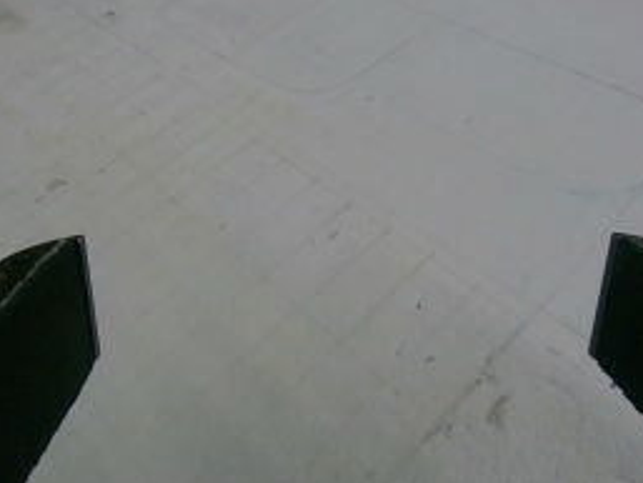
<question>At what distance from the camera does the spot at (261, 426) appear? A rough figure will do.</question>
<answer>about 17 cm</answer>
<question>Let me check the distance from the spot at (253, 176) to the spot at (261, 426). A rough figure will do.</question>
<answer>about 11 cm</answer>
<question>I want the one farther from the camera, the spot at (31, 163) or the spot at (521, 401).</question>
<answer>the spot at (31, 163)</answer>
